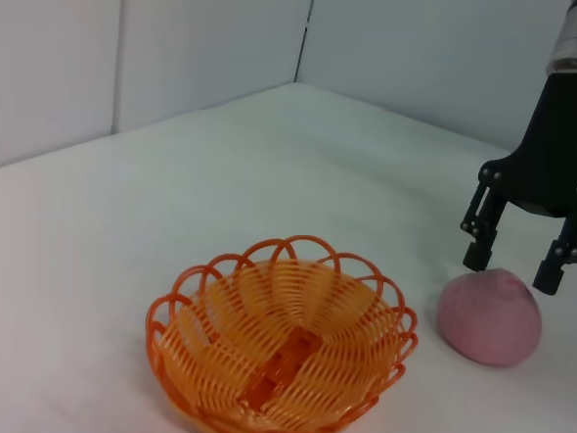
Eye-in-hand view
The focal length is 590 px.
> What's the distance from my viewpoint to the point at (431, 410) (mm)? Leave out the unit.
340
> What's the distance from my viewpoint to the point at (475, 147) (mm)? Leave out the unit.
772
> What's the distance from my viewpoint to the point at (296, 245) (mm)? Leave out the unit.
466
